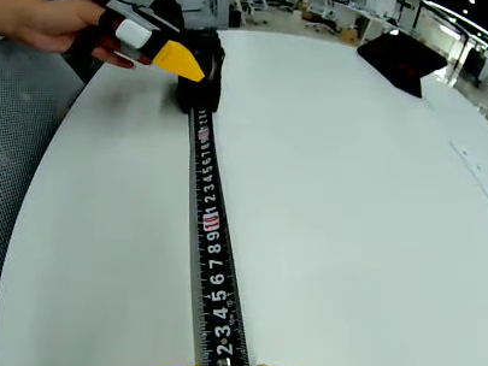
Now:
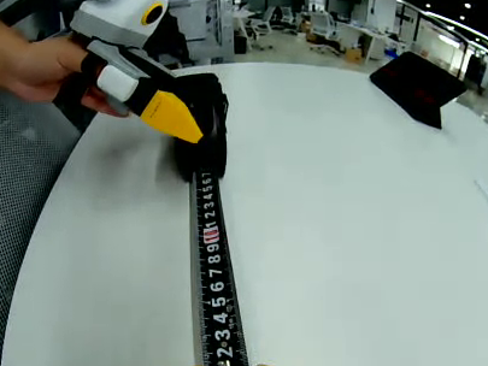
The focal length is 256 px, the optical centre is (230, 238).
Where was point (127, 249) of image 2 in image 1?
[131, 166]
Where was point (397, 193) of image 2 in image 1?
[372, 138]
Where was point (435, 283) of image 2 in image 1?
[406, 210]
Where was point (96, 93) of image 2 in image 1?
[108, 44]
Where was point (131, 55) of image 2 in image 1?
[142, 13]
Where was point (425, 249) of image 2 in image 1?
[397, 183]
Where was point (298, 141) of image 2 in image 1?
[284, 93]
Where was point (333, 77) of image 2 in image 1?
[322, 48]
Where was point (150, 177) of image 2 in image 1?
[151, 116]
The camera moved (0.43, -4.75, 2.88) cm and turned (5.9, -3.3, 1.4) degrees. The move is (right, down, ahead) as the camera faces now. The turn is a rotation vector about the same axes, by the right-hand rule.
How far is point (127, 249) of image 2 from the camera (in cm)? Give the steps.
In image 1: (131, 166)
Lens distortion: too large to triangulate
Estimated depth ~ 18.5 cm
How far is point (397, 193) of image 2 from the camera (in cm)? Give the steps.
In image 1: (372, 138)
Lens distortion: too large to triangulate
Estimated depth ~ 22.1 cm
